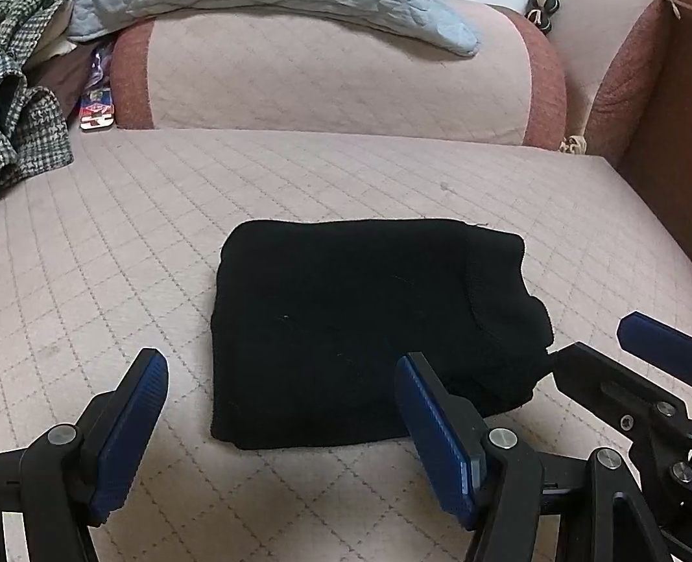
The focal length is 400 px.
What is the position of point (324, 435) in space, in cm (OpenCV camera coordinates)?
(-0.9, 8.3, 20.2)

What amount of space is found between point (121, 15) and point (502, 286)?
0.680 metres

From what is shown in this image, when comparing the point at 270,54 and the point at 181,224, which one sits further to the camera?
the point at 270,54

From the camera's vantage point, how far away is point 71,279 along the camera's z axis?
0.292 metres

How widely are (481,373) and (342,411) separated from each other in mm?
83

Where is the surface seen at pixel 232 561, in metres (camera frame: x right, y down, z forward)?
(-0.051, 0.147, 0.163)

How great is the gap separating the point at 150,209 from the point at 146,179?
0.072 meters

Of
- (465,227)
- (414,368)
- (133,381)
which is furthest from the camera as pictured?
(465,227)

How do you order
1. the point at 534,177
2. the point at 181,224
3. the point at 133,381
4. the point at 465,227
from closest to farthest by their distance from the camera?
the point at 133,381
the point at 465,227
the point at 181,224
the point at 534,177

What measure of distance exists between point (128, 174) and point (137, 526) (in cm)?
41.6

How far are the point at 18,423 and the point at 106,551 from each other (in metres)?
0.112

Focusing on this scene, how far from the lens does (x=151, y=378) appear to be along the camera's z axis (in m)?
0.097

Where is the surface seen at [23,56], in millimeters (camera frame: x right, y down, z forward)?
(-457, -330, 366)

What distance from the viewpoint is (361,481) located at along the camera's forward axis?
0.693ft

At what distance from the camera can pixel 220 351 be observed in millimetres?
205

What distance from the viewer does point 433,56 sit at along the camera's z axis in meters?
0.534

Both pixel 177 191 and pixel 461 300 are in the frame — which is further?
pixel 177 191

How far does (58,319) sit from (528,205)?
51.1 centimetres

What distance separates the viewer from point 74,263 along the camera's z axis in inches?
12.12

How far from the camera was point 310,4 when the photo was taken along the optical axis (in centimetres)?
49.4

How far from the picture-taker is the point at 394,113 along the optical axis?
58.0 cm

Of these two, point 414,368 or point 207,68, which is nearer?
point 414,368

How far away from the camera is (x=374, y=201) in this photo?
42.3cm
